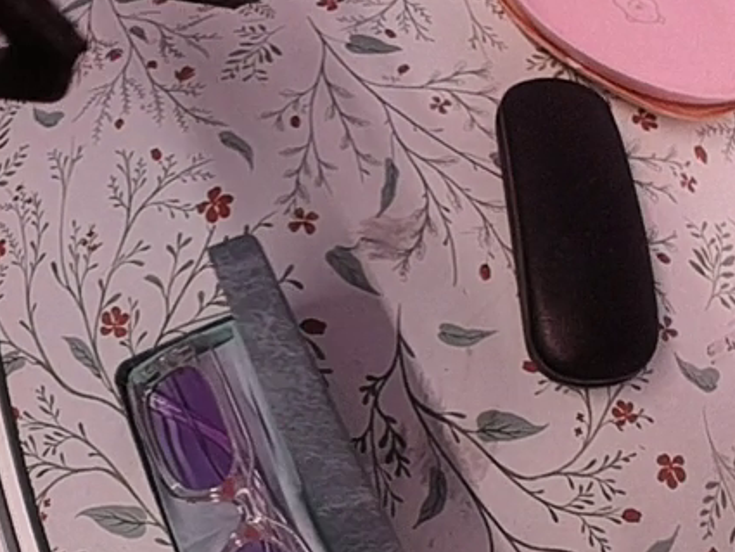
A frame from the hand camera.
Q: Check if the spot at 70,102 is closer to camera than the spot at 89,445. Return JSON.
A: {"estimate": false}
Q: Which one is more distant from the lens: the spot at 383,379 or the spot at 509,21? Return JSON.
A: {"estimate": "spot at 509,21"}
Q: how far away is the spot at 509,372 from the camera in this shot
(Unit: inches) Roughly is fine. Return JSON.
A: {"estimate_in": 10}
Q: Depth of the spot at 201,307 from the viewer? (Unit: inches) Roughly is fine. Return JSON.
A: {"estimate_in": 11}
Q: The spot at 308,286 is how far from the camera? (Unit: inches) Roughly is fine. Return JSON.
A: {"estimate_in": 11}
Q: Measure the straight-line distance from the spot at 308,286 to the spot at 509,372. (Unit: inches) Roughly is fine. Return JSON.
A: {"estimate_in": 4}
